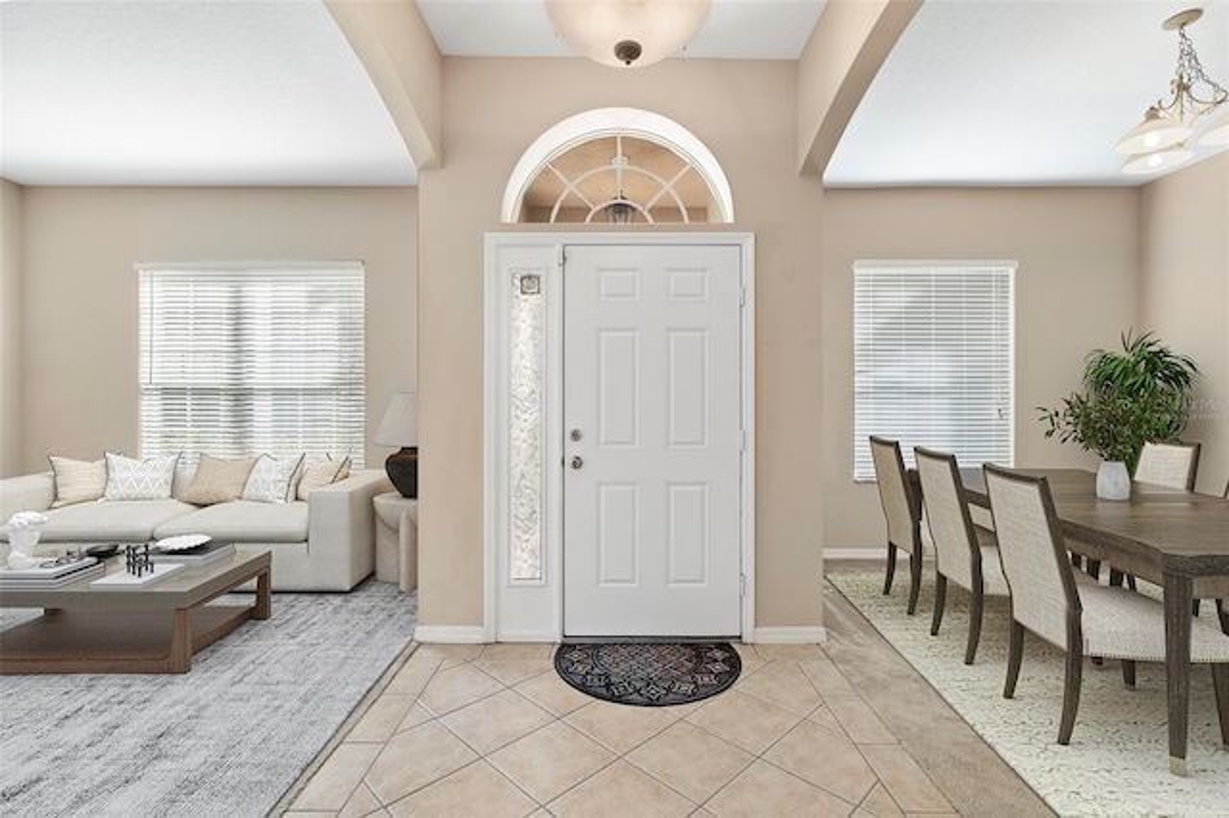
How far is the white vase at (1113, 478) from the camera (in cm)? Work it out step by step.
Edge pixels: (1113, 460), (1113, 501)
Real size ≈ 20.2 cm
Apparent size = 501 - 460 = 41 px
Focal length ≈ 600 px
Depth = focal length * real size / apparent size = 600 * 20.2 / 41 = 295.6 cm
